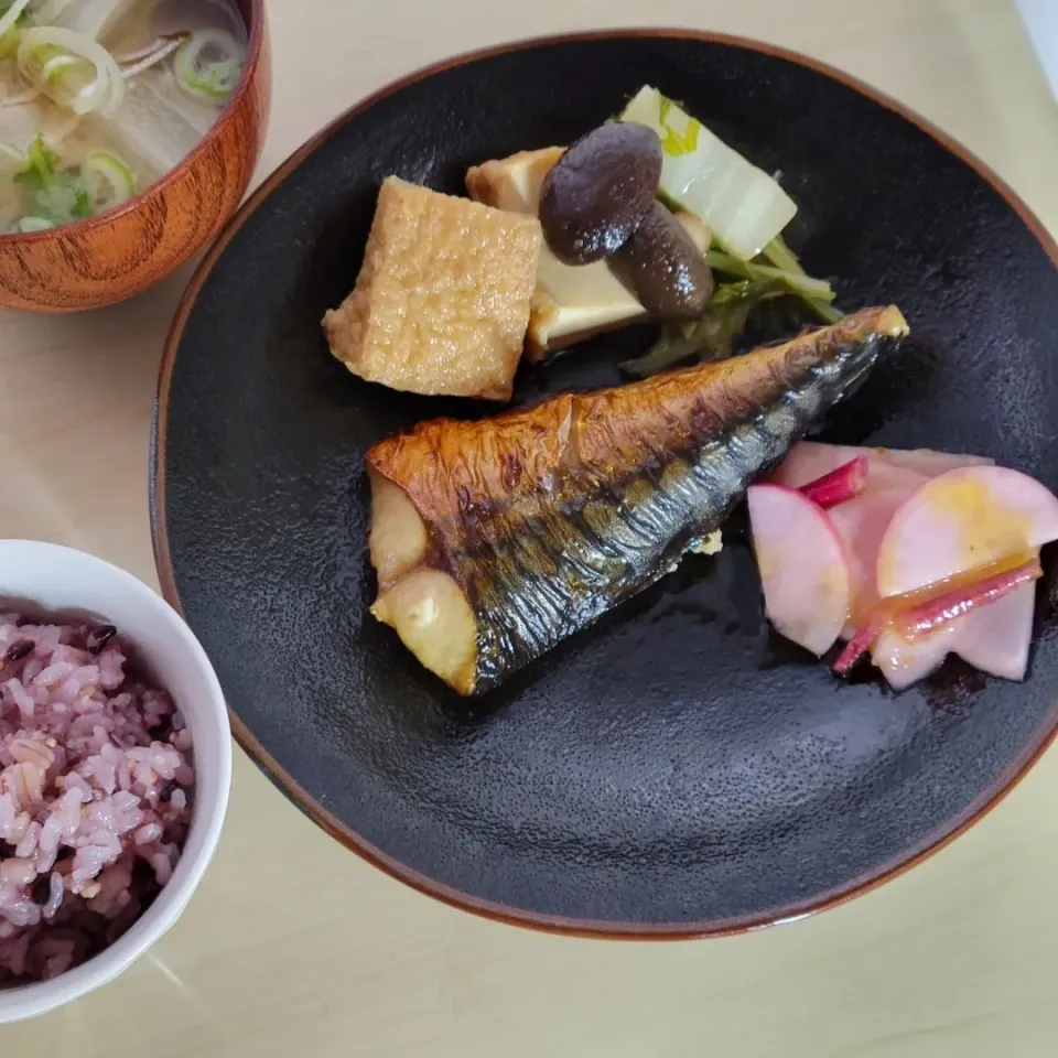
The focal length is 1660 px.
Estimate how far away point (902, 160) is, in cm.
41.6
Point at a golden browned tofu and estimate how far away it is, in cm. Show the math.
Location: (439, 295)
Edge pixels: (397, 388), (481, 205)
Apparent size = sqrt((481 - 397)**2 + (388 - 205)**2) = 201 px
Actual size ~ 4.8 cm
Depth = focal length * actual size / apparent size = 1660 * 4.8 / 201 = 39.6 cm
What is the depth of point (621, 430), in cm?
39.8
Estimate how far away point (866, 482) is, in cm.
40.6
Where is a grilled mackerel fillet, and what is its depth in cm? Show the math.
Location: (583, 496)
Edge pixels: (371, 611), (905, 324)
Apparent size = sqrt((905 - 371)**2 + (611 - 324)**2) = 606 px
Actual size ~ 14.3 cm
Depth = focal length * actual size / apparent size = 1660 * 14.3 / 606 = 39.2 cm
